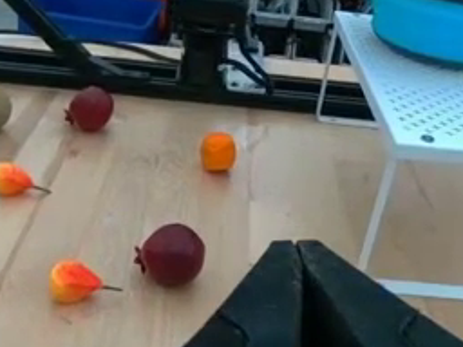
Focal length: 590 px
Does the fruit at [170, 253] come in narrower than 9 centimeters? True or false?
true
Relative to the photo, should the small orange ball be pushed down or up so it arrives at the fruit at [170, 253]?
down
